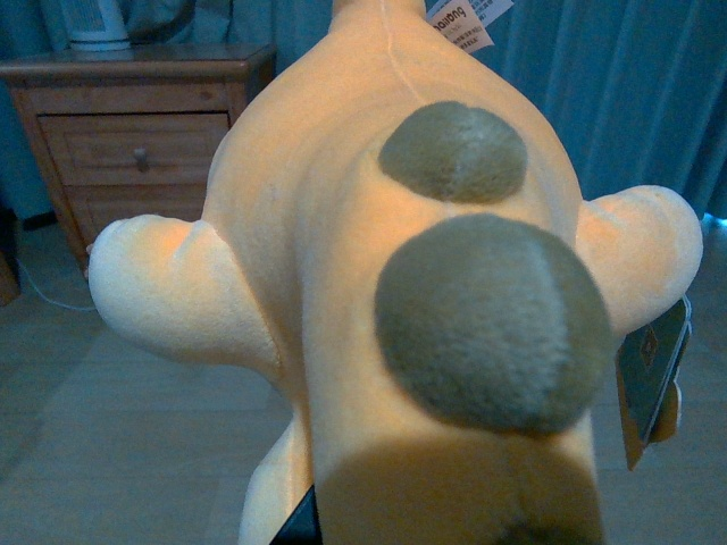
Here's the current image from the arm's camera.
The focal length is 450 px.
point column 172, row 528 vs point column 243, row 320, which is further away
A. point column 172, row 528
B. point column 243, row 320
A
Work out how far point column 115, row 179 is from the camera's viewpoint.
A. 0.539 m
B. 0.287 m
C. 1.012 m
C
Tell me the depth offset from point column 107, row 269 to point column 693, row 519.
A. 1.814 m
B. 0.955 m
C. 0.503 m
C
